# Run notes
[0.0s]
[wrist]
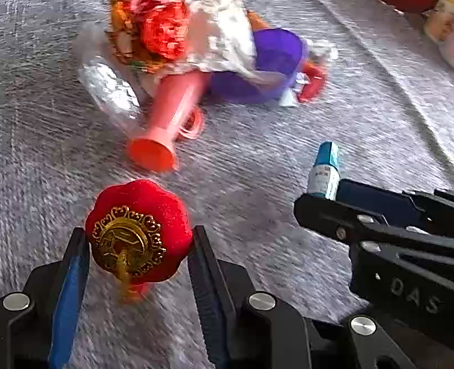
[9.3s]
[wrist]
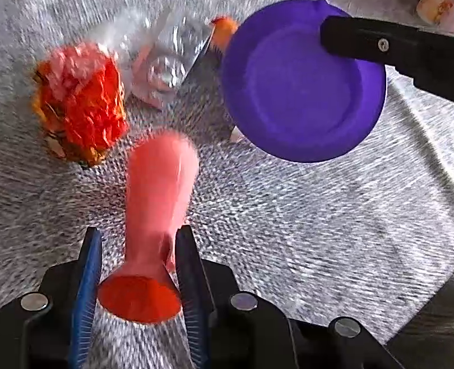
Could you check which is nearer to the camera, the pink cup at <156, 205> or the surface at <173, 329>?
pink cup at <156, 205>

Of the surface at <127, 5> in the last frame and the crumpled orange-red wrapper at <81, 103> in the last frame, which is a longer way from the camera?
surface at <127, 5> in the last frame

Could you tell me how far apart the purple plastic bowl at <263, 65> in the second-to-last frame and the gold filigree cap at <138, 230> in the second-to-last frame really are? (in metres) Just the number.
0.164

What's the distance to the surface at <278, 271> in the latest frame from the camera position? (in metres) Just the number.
0.188

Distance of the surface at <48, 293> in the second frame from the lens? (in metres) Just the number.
0.078

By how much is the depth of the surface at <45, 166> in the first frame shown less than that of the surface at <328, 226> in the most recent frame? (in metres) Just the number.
0.034

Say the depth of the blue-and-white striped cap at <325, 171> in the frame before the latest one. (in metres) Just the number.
0.192

